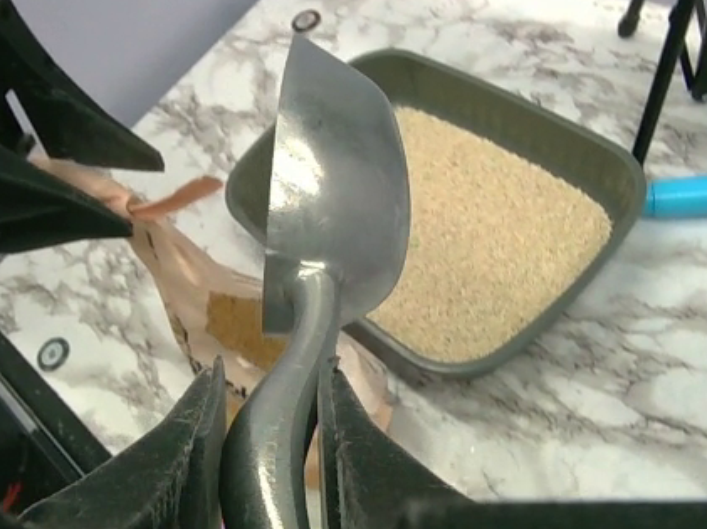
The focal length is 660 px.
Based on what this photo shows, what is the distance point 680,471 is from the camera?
479 mm

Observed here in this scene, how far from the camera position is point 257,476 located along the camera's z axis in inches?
4.45

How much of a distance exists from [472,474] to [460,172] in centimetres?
29.8

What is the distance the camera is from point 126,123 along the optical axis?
0.904 metres

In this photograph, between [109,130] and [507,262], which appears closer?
[109,130]

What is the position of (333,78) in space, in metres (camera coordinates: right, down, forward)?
(-0.006, -0.053, 0.191)

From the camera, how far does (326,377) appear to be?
0.132 m

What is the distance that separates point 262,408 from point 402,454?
0.133 feet

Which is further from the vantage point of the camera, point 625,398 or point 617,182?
point 617,182

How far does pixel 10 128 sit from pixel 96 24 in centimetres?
51.2

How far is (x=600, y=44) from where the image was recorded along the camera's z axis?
2.358 ft

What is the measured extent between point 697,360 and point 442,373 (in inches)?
7.72

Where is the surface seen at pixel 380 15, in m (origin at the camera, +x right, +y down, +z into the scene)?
(0.032, -0.311, 0.846)

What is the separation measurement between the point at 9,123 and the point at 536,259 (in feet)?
1.410

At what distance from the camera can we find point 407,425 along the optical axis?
0.550 meters

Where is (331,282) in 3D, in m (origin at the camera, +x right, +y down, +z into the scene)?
(-0.006, 0.005, 0.169)

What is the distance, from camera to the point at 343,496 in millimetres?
80

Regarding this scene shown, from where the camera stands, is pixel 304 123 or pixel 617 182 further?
pixel 617 182

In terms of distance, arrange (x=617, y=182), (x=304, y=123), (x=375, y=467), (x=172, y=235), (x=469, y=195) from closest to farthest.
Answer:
(x=375, y=467)
(x=304, y=123)
(x=172, y=235)
(x=617, y=182)
(x=469, y=195)

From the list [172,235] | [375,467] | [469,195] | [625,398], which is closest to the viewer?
[375,467]

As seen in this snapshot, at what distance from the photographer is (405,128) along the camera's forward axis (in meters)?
0.722

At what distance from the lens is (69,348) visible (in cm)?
69.6

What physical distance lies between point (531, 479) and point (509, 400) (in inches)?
2.56
